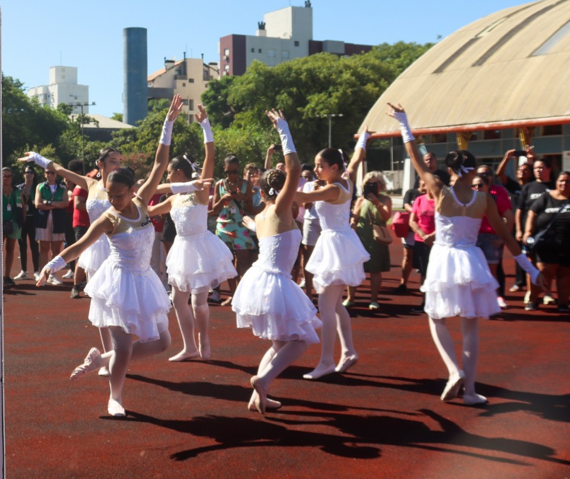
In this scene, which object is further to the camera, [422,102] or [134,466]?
[422,102]

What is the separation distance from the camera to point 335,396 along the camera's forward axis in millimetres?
6508

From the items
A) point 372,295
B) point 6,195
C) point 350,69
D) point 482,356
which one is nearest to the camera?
point 482,356

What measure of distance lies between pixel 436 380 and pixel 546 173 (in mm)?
5211

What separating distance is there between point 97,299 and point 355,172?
3.34 m

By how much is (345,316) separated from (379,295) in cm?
525

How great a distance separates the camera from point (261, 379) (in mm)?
5668

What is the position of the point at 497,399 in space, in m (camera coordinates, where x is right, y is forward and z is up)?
(1.80, 6.40, -1.36)

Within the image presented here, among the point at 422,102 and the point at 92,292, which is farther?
the point at 422,102

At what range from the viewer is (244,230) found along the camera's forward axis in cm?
1122

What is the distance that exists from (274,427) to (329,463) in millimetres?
845

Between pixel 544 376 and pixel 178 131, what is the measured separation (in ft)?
219

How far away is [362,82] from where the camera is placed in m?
73.2

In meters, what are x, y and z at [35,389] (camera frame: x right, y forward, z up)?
(-2.22, 6.74, -1.34)

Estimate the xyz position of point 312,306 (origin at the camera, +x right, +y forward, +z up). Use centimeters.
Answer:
(22, 600, -53)

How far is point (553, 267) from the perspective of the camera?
10586 mm

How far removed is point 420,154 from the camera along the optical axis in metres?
6.50

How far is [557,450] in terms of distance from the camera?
509 cm

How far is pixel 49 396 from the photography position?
6523mm

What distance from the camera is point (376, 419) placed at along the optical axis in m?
5.84

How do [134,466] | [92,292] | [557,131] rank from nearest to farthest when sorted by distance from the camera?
[134,466], [92,292], [557,131]

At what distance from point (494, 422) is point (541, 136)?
125 ft

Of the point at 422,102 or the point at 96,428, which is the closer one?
the point at 96,428
